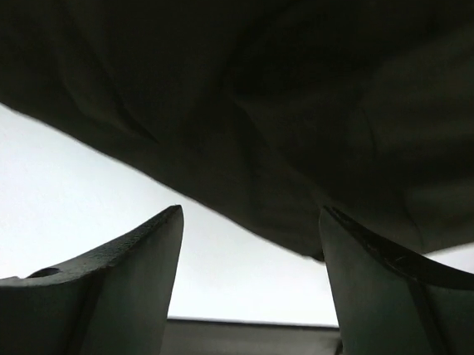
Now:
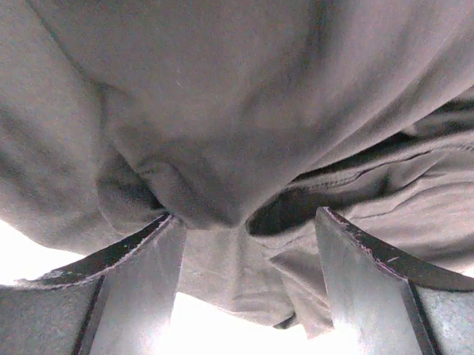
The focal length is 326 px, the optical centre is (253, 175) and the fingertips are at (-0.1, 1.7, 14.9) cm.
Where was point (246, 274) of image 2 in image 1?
[262, 178]
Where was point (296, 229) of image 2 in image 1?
[301, 95]
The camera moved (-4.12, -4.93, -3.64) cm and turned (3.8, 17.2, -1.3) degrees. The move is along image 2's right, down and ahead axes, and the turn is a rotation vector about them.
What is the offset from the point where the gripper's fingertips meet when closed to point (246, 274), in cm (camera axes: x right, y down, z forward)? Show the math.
In image 1: (262, 178)
Lens distortion: small
Without the rotation = (262, 178) rotated by (-3.8, -17.2, 1.3) degrees = (161, 199)
Parallax in x = 161 - 246 = -85 px
Pixels from centre = 161 - 253 = -92 px
Depth = (focal length · move right - pixels from centre · move ahead) / parallax = (326 · (-4.12) - (-92) · (-3.64)) / (-85) = (-1343.12 - 334.88) / (-85) = -1678 / (-85) = 19.7 cm
Right of the camera = (x - centre x) · depth / focal length = (246 - 253) · 19.7 / 326 = -0.4 cm
Down from the camera = (y - centre y) · depth / focal length = (274 - 175) · 19.7 / 326 = 6.0 cm
Offset = (right, down, depth) - fingertips = (-0.4, 6.0, 19.7) - (-0.1, 1.7, 14.9) = (-0.3, 4.3, 4.8) cm
Between the fingers? no
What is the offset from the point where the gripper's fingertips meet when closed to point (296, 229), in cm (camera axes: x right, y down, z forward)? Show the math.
In image 1: (301, 95)
Lens distortion: small
Without the rotation = (301, 95) rotated by (-3.8, -17.2, 1.3) degrees = (204, 118)
Parallax in y = 118 - 229 = -111 px
Pixels from centre = 118 - 175 = -57 px
Depth = (focal length · move down - pixels from centre · move ahead) / parallax = (326 · (-4.93) - (-57) · (-3.64)) / (-111) = (-1607.18 - 207.48) / (-111) = -1814.66 / (-111) = 16.3 cm
Right of the camera = (x - centre x) · depth / focal length = (296 - 253) · 16.3 / 326 = 2.1 cm
Down from the camera = (y - centre y) · depth / focal length = (229 - 175) · 16.3 / 326 = 2.7 cm
Offset = (right, down, depth) - fingertips = (2.1, 2.7, 16.3) - (-0.1, 1.7, 14.9) = (2.2, 1.0, 1.4) cm
Between the fingers? maybe
